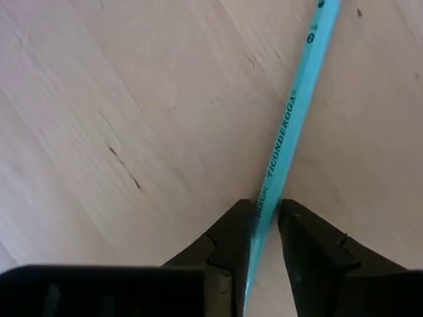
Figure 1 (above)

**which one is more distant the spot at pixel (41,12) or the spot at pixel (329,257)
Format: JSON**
{"value": "spot at pixel (41,12)"}

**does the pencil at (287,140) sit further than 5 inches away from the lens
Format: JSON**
{"value": false}

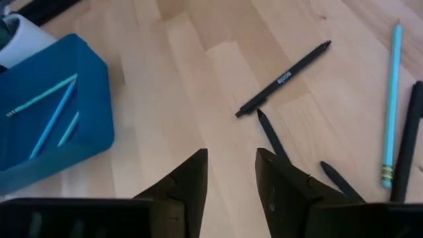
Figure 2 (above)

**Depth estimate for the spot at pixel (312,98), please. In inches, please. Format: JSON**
{"value_in": 9.7}

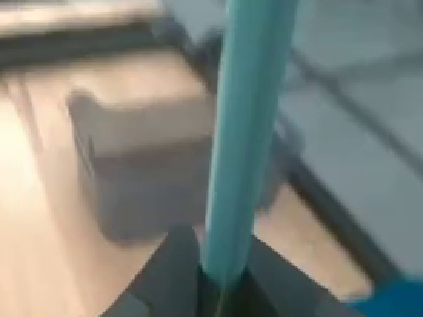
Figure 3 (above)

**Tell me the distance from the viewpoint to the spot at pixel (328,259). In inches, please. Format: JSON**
{"value_in": 18.3}

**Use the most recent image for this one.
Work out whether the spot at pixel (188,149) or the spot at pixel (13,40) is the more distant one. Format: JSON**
{"value": "spot at pixel (13,40)"}

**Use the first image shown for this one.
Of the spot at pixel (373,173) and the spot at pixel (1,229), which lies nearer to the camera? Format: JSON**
{"value": "spot at pixel (373,173)"}

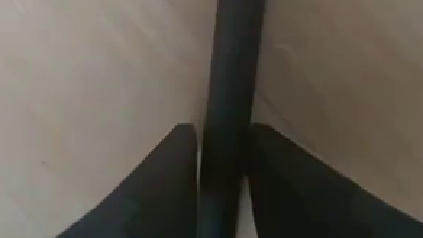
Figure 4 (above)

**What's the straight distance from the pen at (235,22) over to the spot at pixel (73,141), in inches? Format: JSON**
{"value_in": 1.7}

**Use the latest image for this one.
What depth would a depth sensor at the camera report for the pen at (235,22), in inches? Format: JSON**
{"value_in": 3.2}

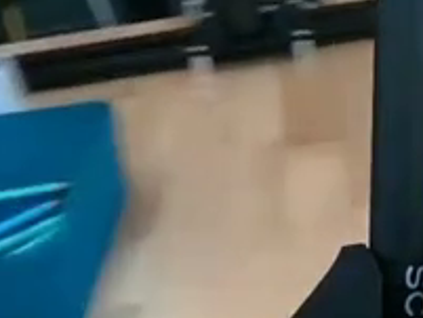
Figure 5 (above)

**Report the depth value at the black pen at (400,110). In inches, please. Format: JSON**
{"value_in": 3.8}

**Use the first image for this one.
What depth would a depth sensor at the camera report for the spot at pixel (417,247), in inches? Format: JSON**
{"value_in": 3.4}

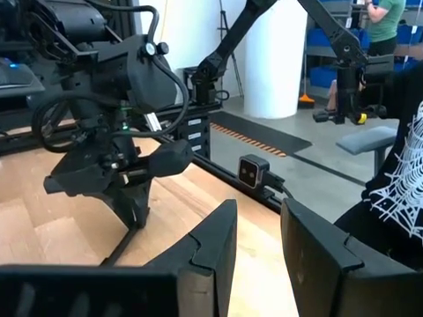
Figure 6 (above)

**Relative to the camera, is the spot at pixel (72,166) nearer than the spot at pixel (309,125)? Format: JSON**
{"value": true}

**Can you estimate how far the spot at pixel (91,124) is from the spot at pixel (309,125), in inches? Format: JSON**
{"value_in": 130.5}

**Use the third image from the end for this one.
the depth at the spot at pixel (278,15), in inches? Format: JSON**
{"value_in": 3.2}

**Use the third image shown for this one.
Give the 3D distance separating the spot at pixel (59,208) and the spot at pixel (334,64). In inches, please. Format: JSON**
{"value_in": 100.2}

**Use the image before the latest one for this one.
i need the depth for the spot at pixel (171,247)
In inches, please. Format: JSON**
{"value_in": 18.4}

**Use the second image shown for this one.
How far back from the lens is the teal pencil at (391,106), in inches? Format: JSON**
{"value_in": 8.4}

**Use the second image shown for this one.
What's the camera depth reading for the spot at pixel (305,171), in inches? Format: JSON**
{"value_in": 8.8}

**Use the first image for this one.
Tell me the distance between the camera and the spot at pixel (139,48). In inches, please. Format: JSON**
{"value_in": 3.9}

